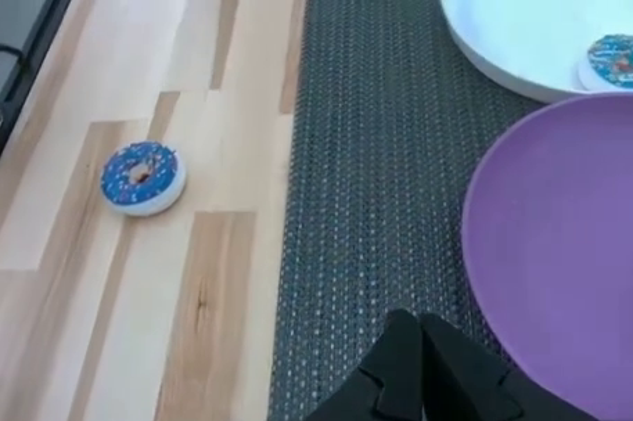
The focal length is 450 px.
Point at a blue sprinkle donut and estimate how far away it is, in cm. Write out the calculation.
Location: (144, 172)
Edges: (101, 178), (184, 178)
Size in the image = 184 − 101 = 83 px
Real size ≈ 4.7 cm
Distance from the camera = focal length × real size / size in the image = 450 × 4.7 / 83 = 25.5 cm
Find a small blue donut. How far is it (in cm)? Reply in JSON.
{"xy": [625, 57], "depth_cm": 28.2}
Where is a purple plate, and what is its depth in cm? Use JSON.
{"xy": [612, 166], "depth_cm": 26.3}
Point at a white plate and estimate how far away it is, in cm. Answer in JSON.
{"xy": [522, 39], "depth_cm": 31.6}
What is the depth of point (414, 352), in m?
0.08
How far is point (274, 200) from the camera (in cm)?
27.1
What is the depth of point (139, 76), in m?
0.32
